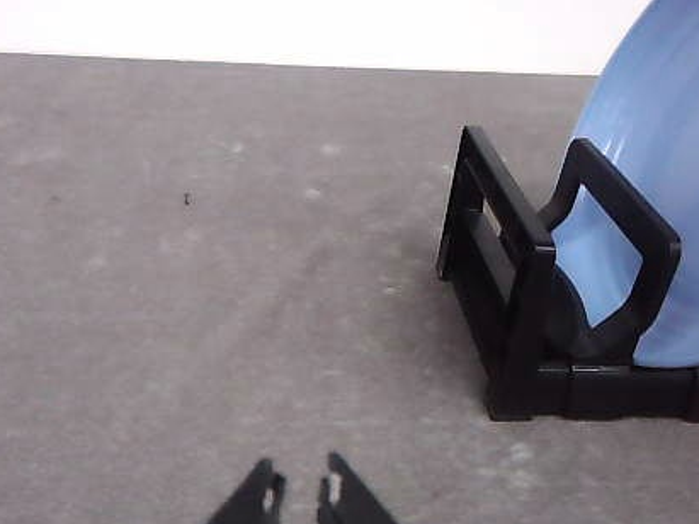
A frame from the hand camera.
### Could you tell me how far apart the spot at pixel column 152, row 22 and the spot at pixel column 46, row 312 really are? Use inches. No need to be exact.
Around 17 inches

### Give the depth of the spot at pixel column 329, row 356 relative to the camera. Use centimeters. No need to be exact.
Around 34 centimeters

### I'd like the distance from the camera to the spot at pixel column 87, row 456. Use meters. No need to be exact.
Around 0.27 meters

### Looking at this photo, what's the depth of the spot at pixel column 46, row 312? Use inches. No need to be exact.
Around 14 inches

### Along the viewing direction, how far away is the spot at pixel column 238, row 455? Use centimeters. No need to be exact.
Around 28 centimeters

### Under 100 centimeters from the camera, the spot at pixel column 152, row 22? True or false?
True

